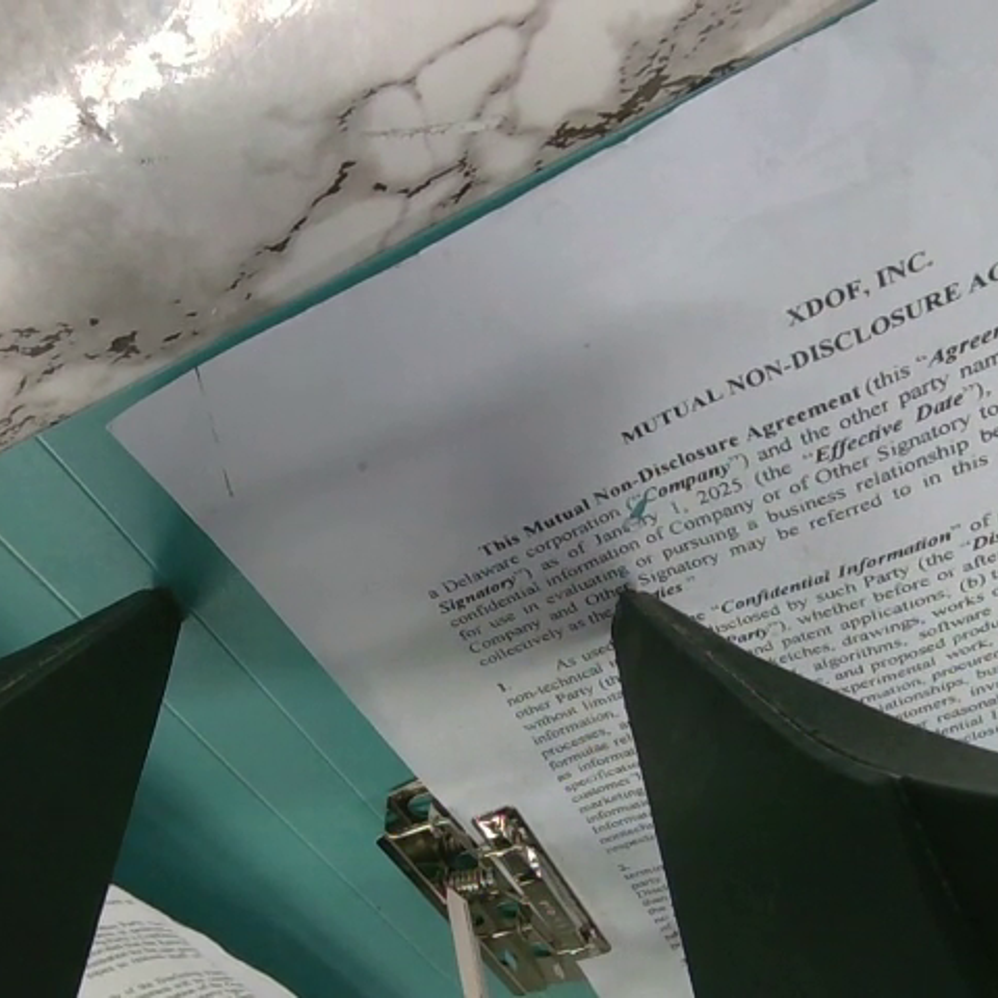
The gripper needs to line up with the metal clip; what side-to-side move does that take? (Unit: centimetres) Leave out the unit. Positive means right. 3.4
